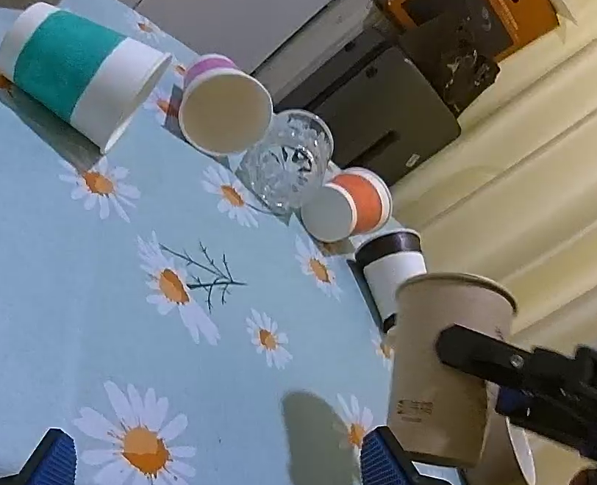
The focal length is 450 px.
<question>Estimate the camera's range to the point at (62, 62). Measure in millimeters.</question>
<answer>Approximately 216 mm</answer>
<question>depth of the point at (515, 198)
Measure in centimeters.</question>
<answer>Approximately 121.8 cm</answer>
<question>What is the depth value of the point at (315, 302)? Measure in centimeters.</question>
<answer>Approximately 37.1 cm</answer>
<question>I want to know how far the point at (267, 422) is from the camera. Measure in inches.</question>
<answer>Approximately 9.5 in</answer>
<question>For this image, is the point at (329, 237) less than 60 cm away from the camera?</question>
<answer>Yes</answer>
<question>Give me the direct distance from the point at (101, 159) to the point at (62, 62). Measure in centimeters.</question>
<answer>Approximately 7.0 cm</answer>
